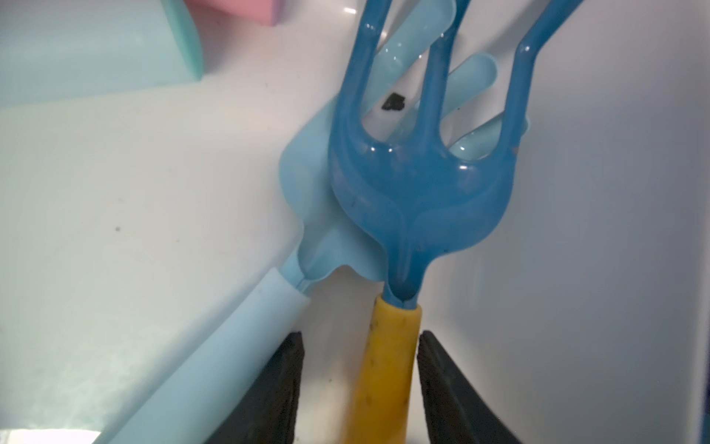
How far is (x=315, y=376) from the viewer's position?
10.0cm

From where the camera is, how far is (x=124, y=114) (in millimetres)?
76

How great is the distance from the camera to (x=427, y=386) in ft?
0.282

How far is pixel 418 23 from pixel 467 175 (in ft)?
0.177

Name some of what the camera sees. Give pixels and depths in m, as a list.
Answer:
- blue hand rake [418,184]: 0.088 m

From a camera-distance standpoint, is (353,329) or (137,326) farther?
(353,329)

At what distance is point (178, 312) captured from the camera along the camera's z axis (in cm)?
8.3

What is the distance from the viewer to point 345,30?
0.099 metres

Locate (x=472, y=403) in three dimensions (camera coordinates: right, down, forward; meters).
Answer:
(0.030, 0.045, 0.063)

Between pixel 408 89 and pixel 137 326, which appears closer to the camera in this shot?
pixel 137 326

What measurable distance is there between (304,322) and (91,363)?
0.064 meters

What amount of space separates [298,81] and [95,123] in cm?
6.3

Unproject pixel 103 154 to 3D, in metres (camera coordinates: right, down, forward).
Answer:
(-0.075, -0.017, 0.075)

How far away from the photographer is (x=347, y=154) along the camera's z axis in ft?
0.282

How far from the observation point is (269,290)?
0.281 ft

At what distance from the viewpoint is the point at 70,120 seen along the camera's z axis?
0.235ft

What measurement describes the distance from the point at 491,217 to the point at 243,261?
9.3 cm
